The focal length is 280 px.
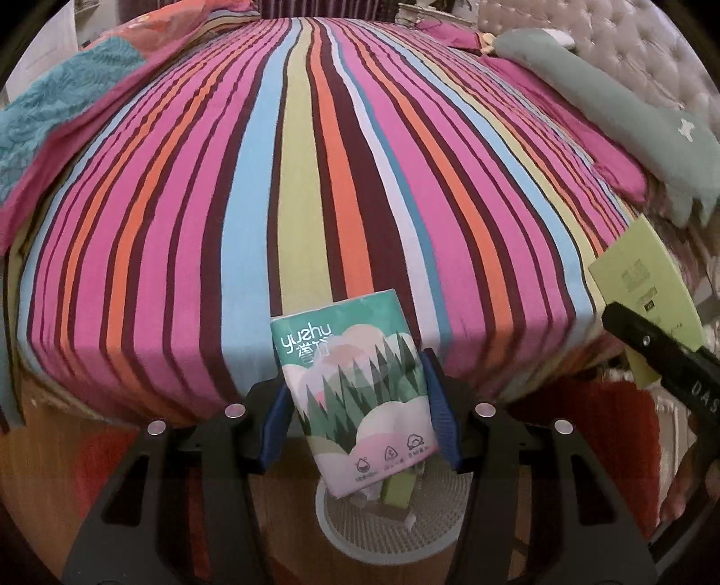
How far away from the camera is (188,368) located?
0.14 metres

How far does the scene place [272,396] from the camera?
0.08 meters

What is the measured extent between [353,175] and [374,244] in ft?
0.22

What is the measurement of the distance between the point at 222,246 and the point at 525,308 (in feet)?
0.70

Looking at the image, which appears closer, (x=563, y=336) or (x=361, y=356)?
(x=361, y=356)

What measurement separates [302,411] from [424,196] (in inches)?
6.97

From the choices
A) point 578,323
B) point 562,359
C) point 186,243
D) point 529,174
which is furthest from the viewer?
point 529,174

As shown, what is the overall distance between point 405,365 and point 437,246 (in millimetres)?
107

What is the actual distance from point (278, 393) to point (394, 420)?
4.2cm

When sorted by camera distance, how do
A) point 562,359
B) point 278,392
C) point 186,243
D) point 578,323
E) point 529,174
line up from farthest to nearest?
point 529,174
point 562,359
point 578,323
point 186,243
point 278,392

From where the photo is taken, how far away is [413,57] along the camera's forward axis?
44.1 centimetres

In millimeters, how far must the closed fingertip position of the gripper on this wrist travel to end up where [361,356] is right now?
36

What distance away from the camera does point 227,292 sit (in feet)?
0.50

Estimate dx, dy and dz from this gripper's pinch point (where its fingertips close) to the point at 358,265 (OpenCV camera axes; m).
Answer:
(-0.001, -0.051, 0.039)

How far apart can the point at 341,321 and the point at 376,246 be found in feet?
0.28

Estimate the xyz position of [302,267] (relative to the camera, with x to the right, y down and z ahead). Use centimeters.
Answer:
(-3.5, -1.5, 16.4)

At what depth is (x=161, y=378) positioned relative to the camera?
142 mm

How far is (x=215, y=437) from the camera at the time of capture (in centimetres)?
6.0

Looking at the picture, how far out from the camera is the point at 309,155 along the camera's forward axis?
210mm

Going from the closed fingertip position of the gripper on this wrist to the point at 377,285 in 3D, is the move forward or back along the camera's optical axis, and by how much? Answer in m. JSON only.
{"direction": "forward", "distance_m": 0.036}

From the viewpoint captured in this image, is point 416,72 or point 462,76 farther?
point 462,76

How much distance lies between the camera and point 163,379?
0.14 m

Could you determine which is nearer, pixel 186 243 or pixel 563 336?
pixel 186 243

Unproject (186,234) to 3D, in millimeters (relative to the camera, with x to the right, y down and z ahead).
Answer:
(-121, -40, 162)

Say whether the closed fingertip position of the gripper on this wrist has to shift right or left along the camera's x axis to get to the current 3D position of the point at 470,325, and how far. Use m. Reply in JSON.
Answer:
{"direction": "right", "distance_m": 0.071}

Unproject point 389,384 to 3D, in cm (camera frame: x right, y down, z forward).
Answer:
(1.0, 3.3, 9.5)

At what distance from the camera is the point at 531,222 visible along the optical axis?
21.2 centimetres
